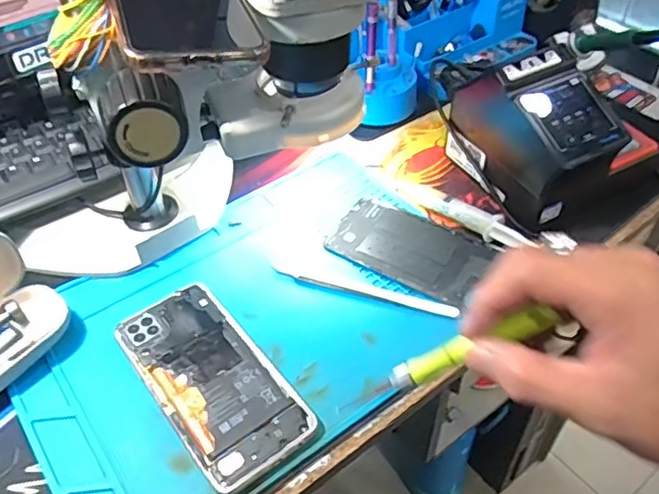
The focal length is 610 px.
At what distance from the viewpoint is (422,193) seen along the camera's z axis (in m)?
0.531

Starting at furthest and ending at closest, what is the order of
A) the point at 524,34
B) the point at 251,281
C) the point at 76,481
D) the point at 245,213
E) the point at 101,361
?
the point at 524,34 > the point at 245,213 > the point at 251,281 > the point at 101,361 > the point at 76,481

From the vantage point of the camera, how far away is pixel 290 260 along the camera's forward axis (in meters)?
0.489

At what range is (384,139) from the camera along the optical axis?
1.966 ft

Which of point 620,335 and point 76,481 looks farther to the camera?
point 76,481

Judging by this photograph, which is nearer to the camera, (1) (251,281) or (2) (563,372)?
(2) (563,372)

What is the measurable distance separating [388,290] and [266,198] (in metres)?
0.145

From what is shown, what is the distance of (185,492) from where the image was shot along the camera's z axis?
36.3 cm

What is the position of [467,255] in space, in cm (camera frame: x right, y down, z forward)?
(11.2, 0.7, 49.0)

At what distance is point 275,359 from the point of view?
428 millimetres

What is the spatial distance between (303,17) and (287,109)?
0.071 meters

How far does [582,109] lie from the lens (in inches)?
18.42

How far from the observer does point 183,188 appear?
1.716ft

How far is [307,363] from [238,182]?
8.42 inches

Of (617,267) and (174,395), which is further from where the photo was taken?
(174,395)

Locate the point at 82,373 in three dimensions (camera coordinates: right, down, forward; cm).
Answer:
(-17.2, 8.8, 42.3)

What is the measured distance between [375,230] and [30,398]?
28.5 centimetres

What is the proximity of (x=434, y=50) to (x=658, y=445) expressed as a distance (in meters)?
0.513

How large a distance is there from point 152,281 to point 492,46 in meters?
0.450

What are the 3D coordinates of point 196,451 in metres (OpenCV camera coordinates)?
(-0.082, 0.126, 0.375)

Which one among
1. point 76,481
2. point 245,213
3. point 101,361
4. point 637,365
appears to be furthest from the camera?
point 245,213

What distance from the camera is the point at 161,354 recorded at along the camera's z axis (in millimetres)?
423

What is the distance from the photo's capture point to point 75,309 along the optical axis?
0.461 metres
